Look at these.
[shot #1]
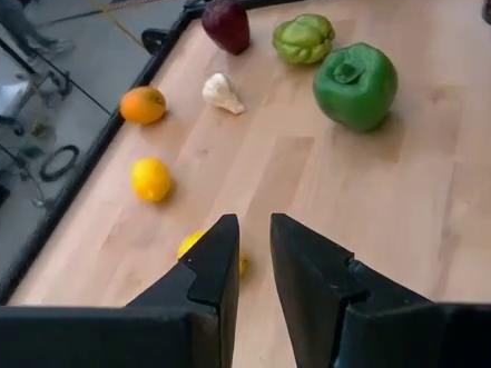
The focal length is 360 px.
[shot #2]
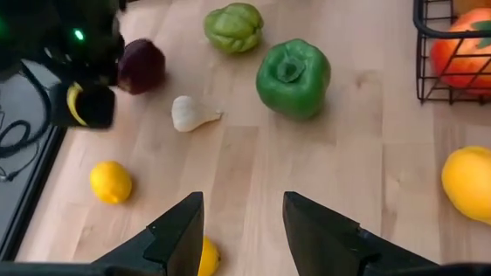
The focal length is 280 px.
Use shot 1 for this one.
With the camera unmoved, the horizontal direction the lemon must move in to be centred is right.
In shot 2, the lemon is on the left.
